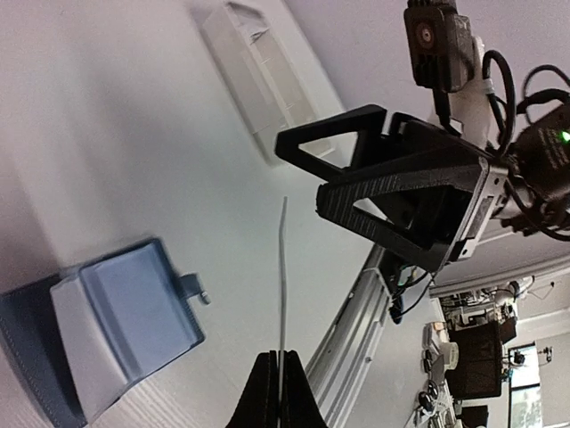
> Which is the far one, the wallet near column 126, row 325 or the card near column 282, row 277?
The card
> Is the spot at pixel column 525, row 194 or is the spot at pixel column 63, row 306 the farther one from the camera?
The spot at pixel column 63, row 306
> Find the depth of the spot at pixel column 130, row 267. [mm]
230 mm
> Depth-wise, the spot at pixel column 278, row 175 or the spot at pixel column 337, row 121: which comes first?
The spot at pixel column 337, row 121
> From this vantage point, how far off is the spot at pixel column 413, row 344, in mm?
624 mm
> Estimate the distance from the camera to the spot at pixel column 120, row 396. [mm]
187 mm
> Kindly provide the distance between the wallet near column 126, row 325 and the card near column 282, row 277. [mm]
207 mm
